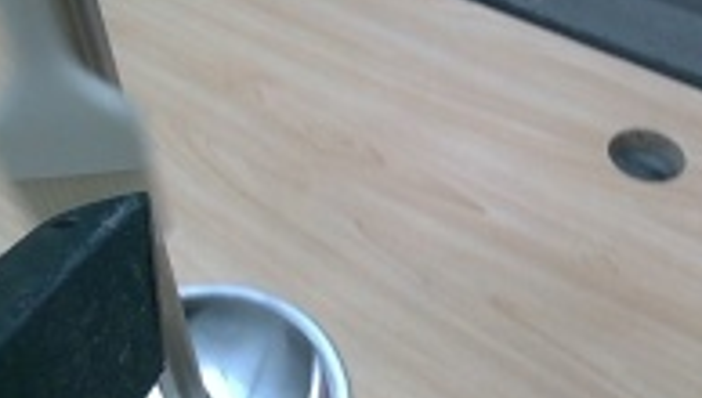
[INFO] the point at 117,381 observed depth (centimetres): 9
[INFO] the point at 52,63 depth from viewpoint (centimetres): 21
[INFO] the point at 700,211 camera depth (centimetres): 46
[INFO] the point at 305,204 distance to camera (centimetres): 47
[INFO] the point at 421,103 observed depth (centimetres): 53
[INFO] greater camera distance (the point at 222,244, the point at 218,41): point at 218,41
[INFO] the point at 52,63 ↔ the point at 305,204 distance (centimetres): 27
